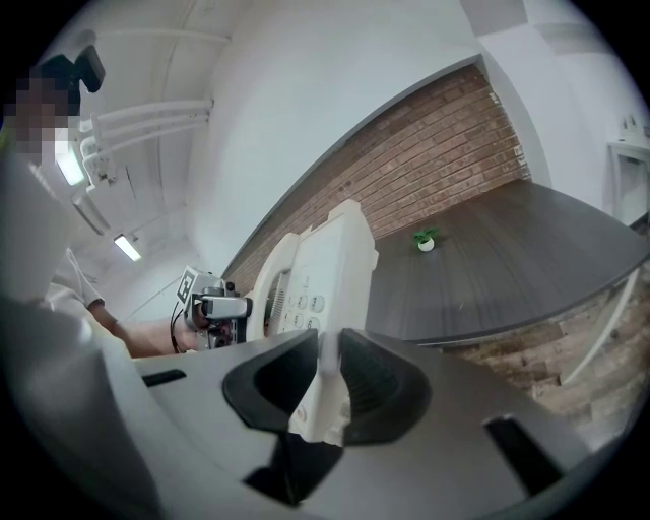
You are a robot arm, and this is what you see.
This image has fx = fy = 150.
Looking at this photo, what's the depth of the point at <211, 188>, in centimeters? It's roughly 167.5 cm from the lens.
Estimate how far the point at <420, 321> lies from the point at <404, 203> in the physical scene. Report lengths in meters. It comes to 0.785 m.
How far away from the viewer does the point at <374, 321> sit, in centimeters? Close to 44.5 cm.
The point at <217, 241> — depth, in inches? Roughly 94.4 in.
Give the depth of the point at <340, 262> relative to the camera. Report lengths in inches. Around 5.2 in.
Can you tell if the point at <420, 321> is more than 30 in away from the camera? No.
